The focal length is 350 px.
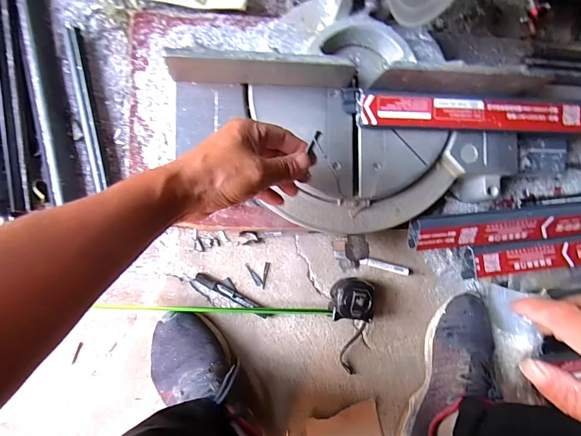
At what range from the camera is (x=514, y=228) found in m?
0.531

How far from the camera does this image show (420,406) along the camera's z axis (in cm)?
55.5

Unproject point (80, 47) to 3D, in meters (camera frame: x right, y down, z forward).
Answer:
(-0.311, -0.252, 0.516)

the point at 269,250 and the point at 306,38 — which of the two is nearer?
the point at 306,38

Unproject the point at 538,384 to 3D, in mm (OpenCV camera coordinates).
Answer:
(179, 120, 252)

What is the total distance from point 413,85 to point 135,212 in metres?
0.379

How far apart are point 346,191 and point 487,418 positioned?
342 millimetres

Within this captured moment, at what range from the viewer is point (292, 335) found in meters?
0.564

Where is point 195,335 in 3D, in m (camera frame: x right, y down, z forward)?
(-0.136, 0.167, 0.498)

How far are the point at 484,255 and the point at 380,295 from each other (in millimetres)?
170

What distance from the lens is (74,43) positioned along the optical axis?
0.503 m

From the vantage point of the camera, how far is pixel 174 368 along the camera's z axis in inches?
19.30

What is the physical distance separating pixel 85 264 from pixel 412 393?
561 mm

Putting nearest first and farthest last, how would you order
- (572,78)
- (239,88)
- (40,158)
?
1. (239,88)
2. (40,158)
3. (572,78)

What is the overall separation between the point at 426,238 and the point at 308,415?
0.340 m

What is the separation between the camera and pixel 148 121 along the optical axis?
1.672 feet

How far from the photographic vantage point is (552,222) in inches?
21.17

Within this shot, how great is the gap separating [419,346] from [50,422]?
0.586 metres

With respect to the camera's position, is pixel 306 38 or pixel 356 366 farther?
pixel 356 366

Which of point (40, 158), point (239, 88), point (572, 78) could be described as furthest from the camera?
point (572, 78)

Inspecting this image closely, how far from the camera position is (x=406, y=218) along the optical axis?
1.622 ft

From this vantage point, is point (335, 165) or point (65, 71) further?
point (65, 71)

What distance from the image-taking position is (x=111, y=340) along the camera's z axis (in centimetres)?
52.8
